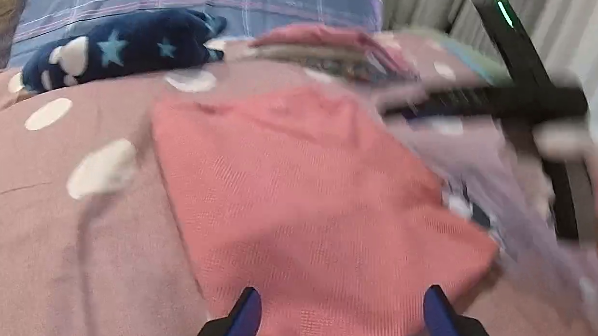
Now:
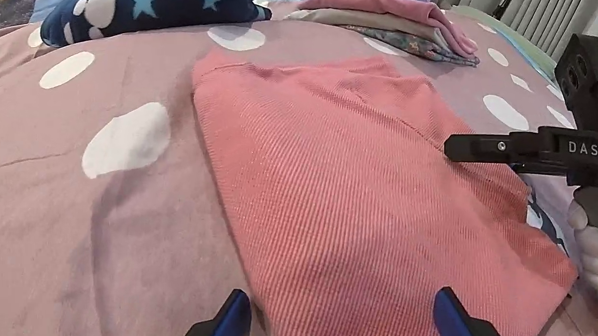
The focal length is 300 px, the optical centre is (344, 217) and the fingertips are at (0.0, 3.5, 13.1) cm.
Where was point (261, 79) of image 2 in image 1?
[206, 114]
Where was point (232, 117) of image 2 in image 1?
[185, 147]
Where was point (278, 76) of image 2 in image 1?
[220, 111]
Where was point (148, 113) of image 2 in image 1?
[118, 147]
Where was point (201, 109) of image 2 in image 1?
[160, 142]
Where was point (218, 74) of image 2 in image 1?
[173, 113]
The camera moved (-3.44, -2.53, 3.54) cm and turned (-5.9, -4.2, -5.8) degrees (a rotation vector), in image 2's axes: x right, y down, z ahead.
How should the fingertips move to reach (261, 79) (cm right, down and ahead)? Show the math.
Match in image 1: (206, 114)
Lens distortion: too large to triangulate
Depth by eye ≈ 20.0 cm
Right of the camera ≈ -6.2 cm
Down from the camera ≈ -10.3 cm
Offset = (right, down, depth) − fingertips = (-6.2, -10.3, 20.0) − (0.0, 3.5, 13.1) = (-6.2, -13.8, 6.9) cm
Between the fingers? no
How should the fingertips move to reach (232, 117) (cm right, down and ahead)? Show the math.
Match in image 1: (185, 147)
Lens distortion: too large to triangulate
Depth by eye ≈ 15.3 cm
Right of the camera ≈ -6.3 cm
Down from the camera ≈ -5.6 cm
Offset = (right, down, depth) − fingertips = (-6.3, -5.6, 15.3) − (0.0, 3.5, 13.1) = (-6.3, -9.1, 2.2) cm
Between the fingers? no
